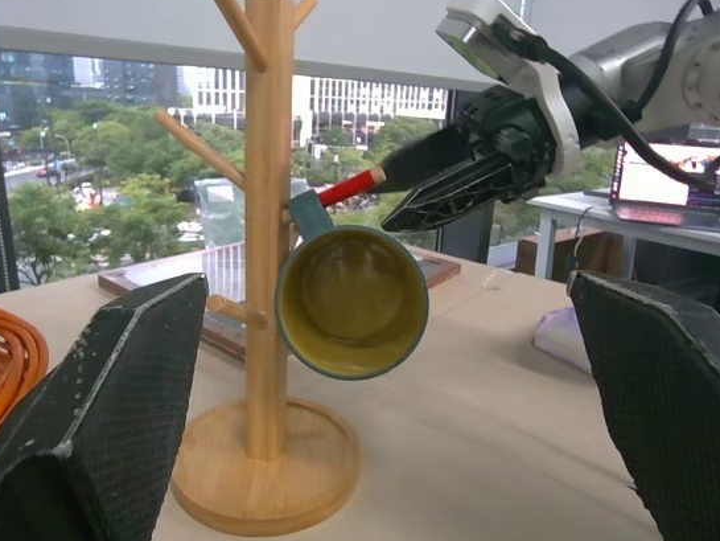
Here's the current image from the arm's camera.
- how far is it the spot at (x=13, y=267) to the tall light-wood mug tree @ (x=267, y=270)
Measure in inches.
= 25.0
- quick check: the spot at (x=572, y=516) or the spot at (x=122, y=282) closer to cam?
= spot at (x=572, y=516)
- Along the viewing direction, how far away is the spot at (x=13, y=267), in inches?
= 29.0
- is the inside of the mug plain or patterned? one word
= Plain
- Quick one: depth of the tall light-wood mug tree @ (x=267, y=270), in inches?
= 11.6
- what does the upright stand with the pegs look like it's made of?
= It looks like it's made of light-coloured wood.
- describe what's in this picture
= A mug hangs from a wooden peg stand on a table by a window, with a black-fingered robot gripper reaching in from the upper right and two dark gripper fingers in the foreground.
